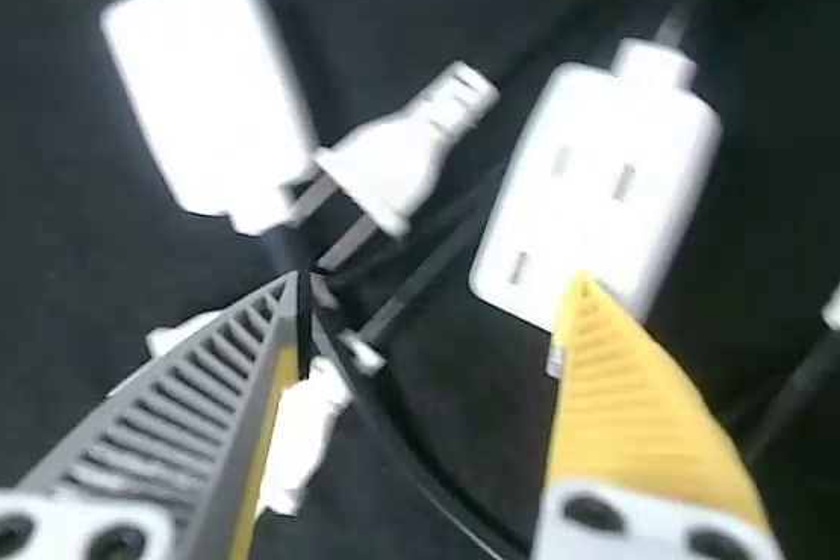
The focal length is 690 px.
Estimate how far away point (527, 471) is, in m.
0.15
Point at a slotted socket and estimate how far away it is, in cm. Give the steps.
Location: (600, 199)
Edges: (541, 327), (661, 47)
Apparent size = sqrt((661 - 541)^2 + (327 - 47)^2) = 305 px
Real size: about 6.0 cm
Distance from the camera = focal length * real size / apparent size = 690 * 6.0 / 305 = 13.6 cm
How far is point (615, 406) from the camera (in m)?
0.09
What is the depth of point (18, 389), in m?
0.17
